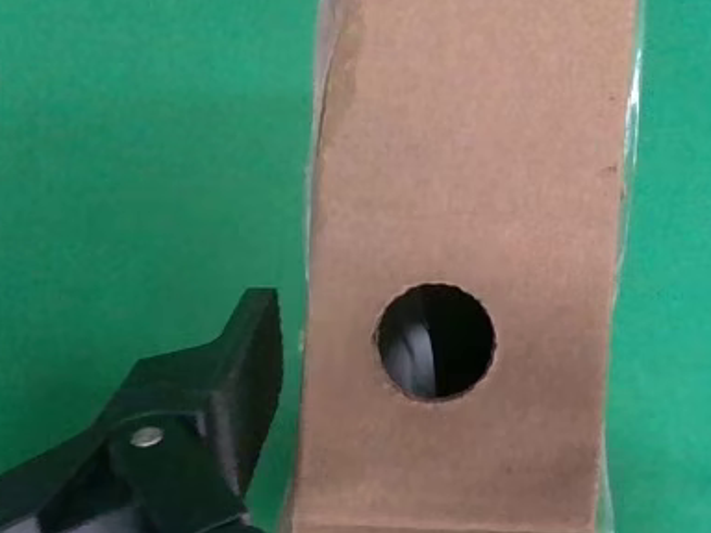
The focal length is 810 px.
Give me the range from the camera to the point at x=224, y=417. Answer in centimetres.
12.4 centimetres
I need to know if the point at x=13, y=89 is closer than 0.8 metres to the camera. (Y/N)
Y
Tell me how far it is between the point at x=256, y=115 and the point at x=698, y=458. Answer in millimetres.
237 millimetres
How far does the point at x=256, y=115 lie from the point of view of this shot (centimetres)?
33.9 centimetres
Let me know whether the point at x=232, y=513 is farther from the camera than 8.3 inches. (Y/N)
N
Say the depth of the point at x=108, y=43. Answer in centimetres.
34.3 centimetres
